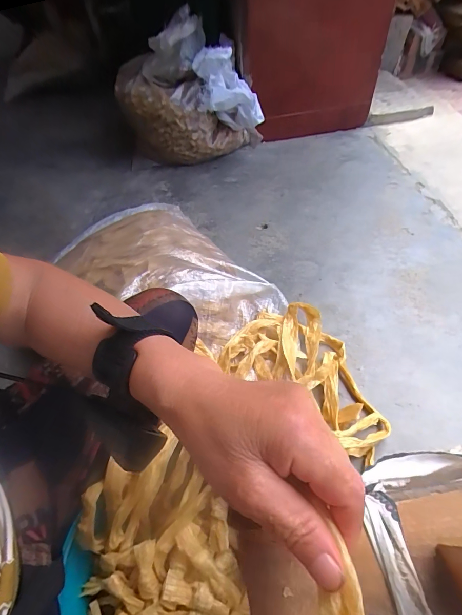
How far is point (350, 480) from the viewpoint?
16.2cm

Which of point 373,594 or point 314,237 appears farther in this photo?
point 314,237

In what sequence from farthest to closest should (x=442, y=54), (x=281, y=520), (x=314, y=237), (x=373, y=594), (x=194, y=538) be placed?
(x=442, y=54)
(x=314, y=237)
(x=194, y=538)
(x=373, y=594)
(x=281, y=520)

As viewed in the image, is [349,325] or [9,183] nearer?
[349,325]

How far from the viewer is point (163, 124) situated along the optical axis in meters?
1.209

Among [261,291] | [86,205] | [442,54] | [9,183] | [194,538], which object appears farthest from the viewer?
[442,54]

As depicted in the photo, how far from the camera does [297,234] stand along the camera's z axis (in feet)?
3.378

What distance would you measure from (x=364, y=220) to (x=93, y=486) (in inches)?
40.47

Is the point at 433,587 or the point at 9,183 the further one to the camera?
the point at 9,183

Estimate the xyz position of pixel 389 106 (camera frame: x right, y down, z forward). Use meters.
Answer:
(0.728, -0.924, 1.535)

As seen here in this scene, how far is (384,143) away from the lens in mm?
1369

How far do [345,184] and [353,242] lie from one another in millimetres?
335

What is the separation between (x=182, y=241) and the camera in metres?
0.872

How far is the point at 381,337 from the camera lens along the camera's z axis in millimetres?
812

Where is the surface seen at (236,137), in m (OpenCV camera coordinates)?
(0.021, -0.692, 1.358)

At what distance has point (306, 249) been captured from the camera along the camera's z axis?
99.0 centimetres

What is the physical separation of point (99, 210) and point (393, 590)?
3.971ft

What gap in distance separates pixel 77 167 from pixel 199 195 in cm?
65.4

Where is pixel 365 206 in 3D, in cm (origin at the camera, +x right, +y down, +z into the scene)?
(44.9, -33.9, 112.1)

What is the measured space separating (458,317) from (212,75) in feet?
3.492

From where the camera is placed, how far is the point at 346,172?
1.278 meters

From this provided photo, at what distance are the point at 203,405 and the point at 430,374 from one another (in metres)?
0.724

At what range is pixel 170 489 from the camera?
41.4 centimetres
